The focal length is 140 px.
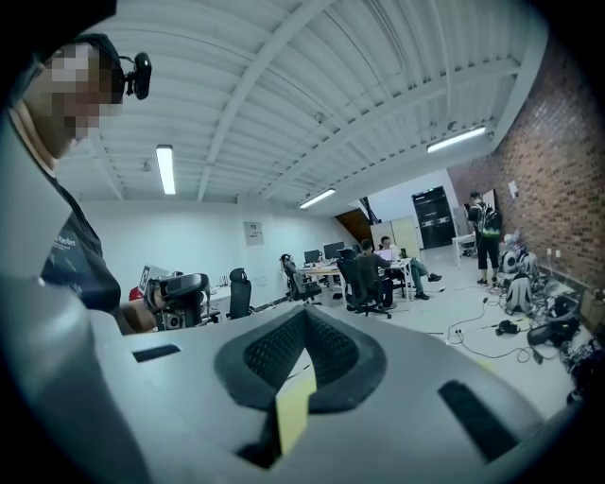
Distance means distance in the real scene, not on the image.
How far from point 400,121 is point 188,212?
443.5 cm

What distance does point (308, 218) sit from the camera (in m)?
4.966

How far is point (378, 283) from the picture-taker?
1799mm

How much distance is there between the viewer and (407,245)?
15.635ft

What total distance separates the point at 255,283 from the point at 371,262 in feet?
8.691

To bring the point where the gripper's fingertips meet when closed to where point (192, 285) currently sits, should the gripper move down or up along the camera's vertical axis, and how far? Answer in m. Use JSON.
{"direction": "down", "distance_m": 0.028}

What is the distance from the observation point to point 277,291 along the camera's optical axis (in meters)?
3.655

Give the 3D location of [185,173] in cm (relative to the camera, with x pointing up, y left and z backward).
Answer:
(121.8, 219.8, -208.4)

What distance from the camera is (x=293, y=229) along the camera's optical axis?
4.446 meters

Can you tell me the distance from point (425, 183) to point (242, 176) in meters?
8.838

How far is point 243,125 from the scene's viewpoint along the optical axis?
4.985 feet

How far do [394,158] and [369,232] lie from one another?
3362 mm

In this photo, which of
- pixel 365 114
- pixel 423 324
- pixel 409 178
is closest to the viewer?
pixel 423 324

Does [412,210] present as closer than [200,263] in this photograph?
No

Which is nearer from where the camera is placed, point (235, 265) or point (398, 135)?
point (398, 135)

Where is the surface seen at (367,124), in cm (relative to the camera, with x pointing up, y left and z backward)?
(159.1, -89.0, -157.3)

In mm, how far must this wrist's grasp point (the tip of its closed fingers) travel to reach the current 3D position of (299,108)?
2145

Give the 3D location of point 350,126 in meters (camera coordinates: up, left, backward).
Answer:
(1.675, -0.699, -1.746)

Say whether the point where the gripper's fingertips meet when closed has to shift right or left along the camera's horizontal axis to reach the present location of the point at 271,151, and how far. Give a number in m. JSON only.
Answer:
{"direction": "left", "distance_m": 0.532}

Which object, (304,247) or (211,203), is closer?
(211,203)

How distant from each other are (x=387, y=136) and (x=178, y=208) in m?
4.440

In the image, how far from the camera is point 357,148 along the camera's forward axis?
2.396m

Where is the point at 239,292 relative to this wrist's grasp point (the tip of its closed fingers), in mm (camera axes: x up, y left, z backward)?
(-594, 753, -1455)

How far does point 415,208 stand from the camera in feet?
22.485

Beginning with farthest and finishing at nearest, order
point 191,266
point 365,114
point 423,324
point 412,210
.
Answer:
point 412,210 → point 191,266 → point 365,114 → point 423,324

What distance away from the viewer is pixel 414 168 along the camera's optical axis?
2.743 metres

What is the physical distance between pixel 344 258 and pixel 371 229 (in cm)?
447.4
